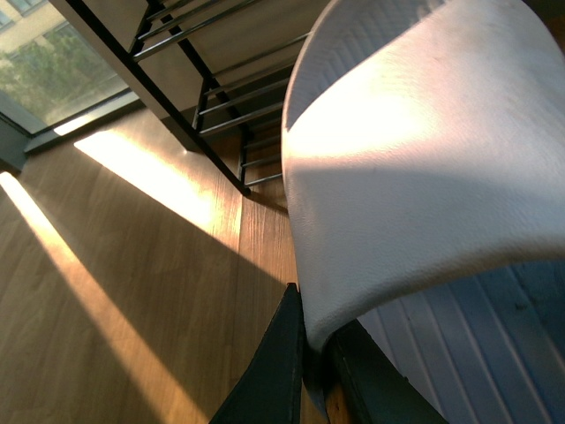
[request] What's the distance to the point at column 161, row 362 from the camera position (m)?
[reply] 0.640 m
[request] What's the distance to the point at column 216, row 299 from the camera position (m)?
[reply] 0.661 m
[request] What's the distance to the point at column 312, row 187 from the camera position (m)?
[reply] 0.091 m
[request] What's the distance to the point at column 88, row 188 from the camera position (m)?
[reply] 1.075 m
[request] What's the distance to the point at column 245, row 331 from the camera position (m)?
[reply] 0.601 m
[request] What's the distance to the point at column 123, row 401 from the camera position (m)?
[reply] 0.629 m
